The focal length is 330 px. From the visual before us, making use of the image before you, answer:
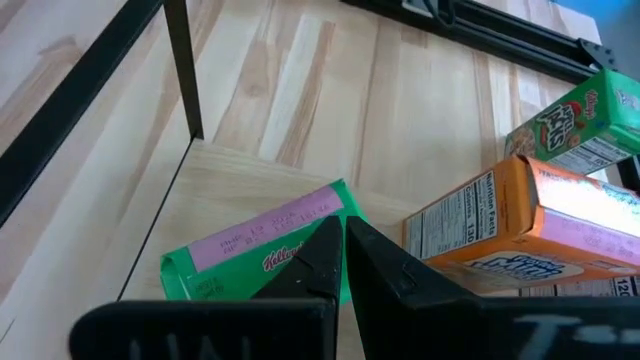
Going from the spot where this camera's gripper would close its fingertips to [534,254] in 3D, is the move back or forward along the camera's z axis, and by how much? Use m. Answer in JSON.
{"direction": "forward", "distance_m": 0.050}

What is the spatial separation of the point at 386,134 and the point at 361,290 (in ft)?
0.94

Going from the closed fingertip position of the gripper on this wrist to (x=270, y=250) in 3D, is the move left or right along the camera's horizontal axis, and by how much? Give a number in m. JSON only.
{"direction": "left", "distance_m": 0.027}

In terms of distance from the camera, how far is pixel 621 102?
271mm

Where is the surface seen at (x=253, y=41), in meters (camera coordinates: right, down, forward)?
(-0.072, -0.153, 0.362)

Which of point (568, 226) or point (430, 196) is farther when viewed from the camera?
point (430, 196)

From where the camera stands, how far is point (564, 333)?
0.114 feet

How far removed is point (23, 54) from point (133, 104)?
0.10 metres

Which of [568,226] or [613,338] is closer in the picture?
[613,338]

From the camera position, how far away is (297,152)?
12.47 inches

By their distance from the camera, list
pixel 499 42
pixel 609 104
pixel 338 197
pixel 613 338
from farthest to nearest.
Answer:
pixel 499 42, pixel 609 104, pixel 338 197, pixel 613 338

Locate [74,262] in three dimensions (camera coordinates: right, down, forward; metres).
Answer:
(-0.177, 0.061, 0.234)

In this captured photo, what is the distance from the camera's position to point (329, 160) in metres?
0.32

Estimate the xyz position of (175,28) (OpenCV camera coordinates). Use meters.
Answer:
(-0.068, -0.072, 0.154)

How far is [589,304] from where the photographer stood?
3.5 cm

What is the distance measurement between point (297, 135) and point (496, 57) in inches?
12.99

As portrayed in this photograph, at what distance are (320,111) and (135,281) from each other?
22.9 centimetres

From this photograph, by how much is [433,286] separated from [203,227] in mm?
189

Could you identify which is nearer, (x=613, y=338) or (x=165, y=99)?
(x=613, y=338)

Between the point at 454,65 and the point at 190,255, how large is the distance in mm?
428

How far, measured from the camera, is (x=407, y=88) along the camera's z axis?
0.39 meters

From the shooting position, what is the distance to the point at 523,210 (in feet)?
0.47

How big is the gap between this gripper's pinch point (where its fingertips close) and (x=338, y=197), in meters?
0.03

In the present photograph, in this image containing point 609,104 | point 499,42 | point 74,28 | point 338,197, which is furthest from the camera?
point 499,42

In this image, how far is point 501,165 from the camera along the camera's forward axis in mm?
164

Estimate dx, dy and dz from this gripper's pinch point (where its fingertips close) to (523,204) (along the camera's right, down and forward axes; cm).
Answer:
(8.2, -0.7, 3.6)

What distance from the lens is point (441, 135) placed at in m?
0.37
